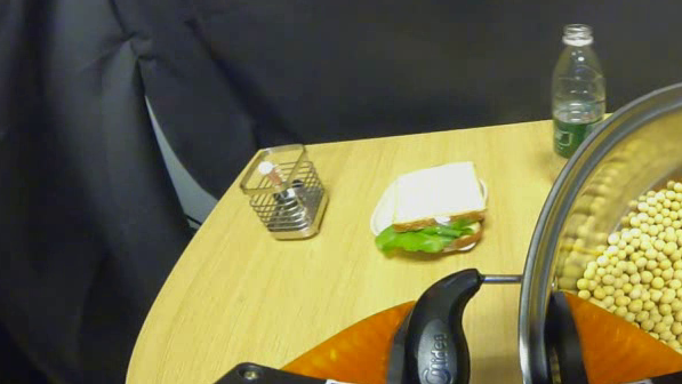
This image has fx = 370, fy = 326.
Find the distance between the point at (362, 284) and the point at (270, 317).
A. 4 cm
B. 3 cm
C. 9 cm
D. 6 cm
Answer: C. 9 cm
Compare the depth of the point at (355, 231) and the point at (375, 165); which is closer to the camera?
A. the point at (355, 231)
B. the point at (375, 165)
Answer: A. the point at (355, 231)
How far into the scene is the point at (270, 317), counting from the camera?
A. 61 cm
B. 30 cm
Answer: B. 30 cm
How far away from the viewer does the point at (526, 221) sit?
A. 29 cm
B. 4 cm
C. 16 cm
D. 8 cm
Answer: A. 29 cm
